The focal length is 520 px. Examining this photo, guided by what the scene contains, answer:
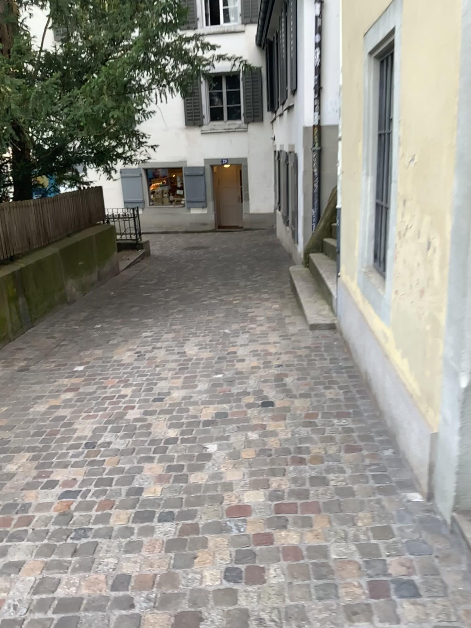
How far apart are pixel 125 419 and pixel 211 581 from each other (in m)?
1.65

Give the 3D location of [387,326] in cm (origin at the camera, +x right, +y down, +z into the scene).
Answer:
(88, 11, 301)

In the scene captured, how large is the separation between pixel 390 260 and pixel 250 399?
1.42 m

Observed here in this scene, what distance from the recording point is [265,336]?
4.93 meters

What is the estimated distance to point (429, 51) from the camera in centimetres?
222

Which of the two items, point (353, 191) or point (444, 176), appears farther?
point (353, 191)

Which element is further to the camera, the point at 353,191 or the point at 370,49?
the point at 353,191

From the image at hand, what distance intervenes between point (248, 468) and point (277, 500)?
33cm

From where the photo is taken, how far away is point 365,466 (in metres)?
2.67

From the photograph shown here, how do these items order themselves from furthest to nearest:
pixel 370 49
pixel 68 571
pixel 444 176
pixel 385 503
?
1. pixel 370 49
2. pixel 385 503
3. pixel 68 571
4. pixel 444 176

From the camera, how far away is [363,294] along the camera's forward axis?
3.90 meters

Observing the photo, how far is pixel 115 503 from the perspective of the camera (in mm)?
2570

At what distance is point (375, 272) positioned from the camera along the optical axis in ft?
12.7

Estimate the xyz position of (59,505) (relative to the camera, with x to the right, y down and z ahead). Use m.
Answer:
(-0.87, 0.98, 2.58)

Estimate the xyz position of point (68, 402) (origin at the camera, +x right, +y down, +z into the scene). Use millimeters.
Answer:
(-1228, 705, 3859)

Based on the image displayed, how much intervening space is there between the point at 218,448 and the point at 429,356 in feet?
4.41

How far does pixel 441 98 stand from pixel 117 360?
11.6ft

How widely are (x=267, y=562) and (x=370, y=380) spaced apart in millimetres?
1645

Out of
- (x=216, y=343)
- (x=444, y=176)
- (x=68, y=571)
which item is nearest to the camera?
(x=444, y=176)

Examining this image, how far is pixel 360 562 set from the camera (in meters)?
2.03

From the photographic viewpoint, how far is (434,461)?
2.19 metres

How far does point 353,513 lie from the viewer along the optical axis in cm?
233

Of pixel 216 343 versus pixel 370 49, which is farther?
pixel 216 343
